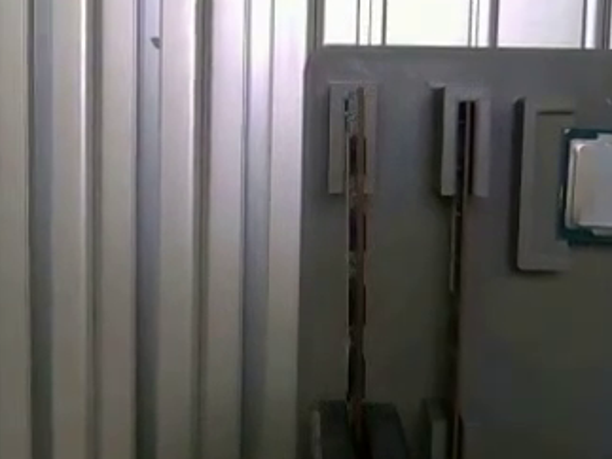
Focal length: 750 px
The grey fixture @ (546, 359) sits 26.5 centimeters from the camera.
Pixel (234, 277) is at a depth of 27.2 centimeters.
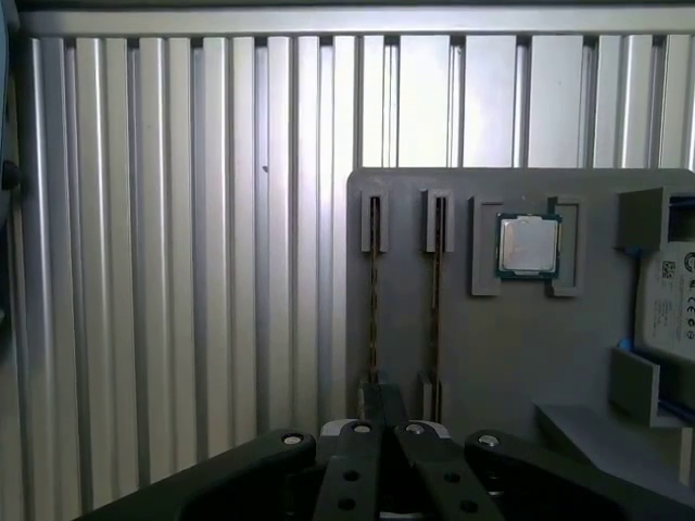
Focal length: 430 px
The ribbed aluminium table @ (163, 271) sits 27.1 centimeters from the camera.
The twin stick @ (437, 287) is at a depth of 25.5 centimeters.
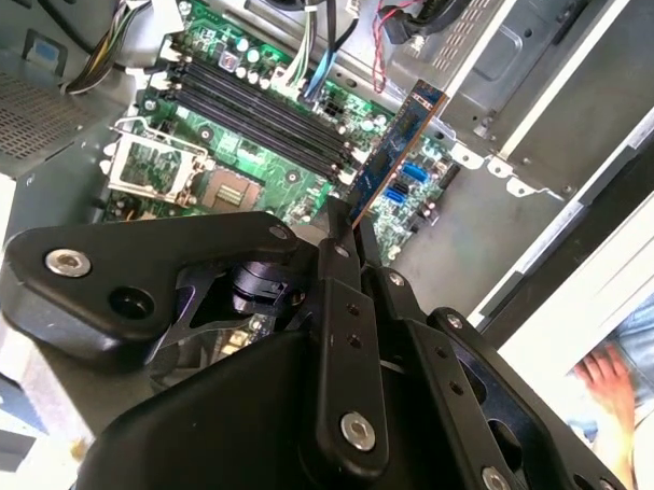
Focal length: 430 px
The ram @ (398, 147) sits 14.1 centimeters from the camera.
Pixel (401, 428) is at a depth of 7.6 centimeters.
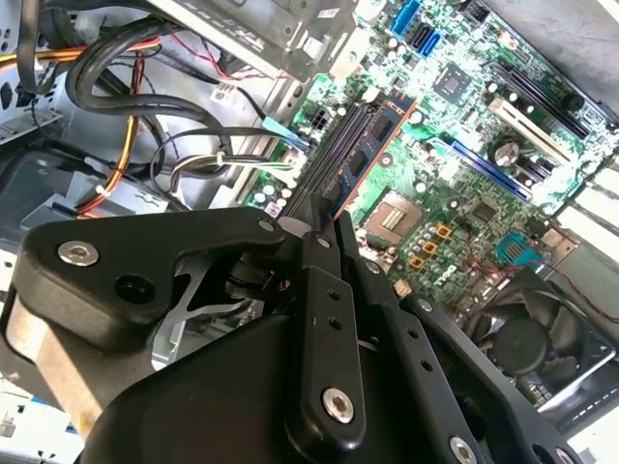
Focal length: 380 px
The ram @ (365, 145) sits 15.8 centimeters from the camera.
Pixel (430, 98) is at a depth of 28.4 centimeters.
